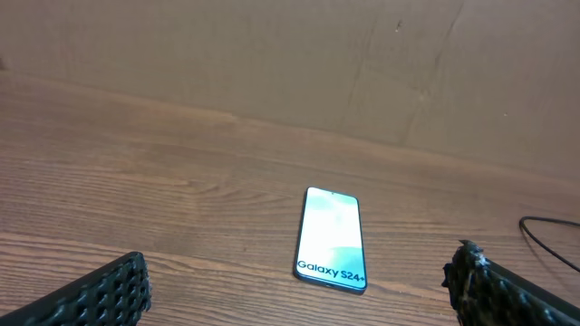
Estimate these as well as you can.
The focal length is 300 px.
Q: Give me the range from the camera to the spot at pixel (240, 268). [metres]
A: 0.291 m
Q: Need depth of the spot at pixel (284, 142) from the camera. [metres]
A: 0.539 m
Q: Could you work out the distance between the spot at pixel (559, 61) and the spot at pixel (337, 302) in metres?
A: 0.643 m
Q: Is the spot at pixel (389, 265) in front of the spot at pixel (559, 61), as seen from the camera? (Y/N)
A: Y
Q: Give the depth of the spot at pixel (167, 166) relative to the camera. [metres]
A: 0.407 m
